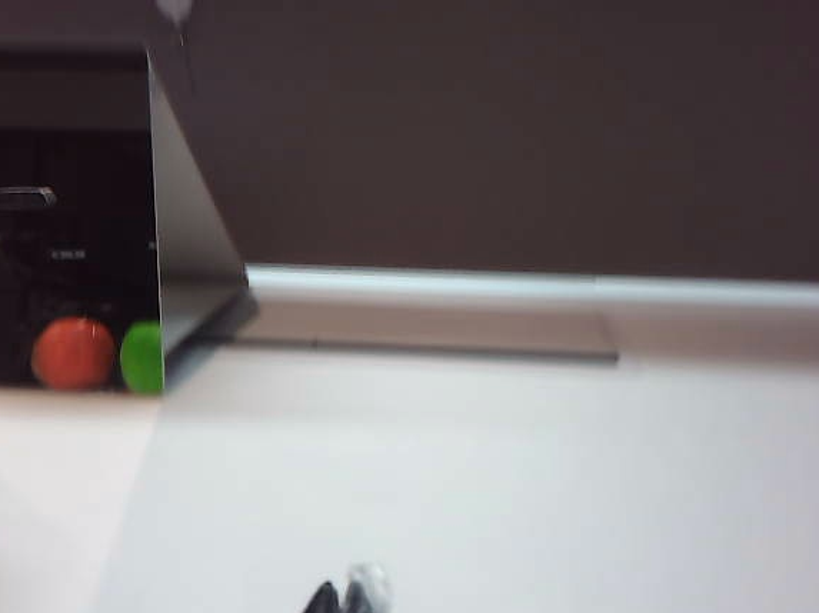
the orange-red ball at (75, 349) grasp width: 6 cm.
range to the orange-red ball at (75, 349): 47 cm.
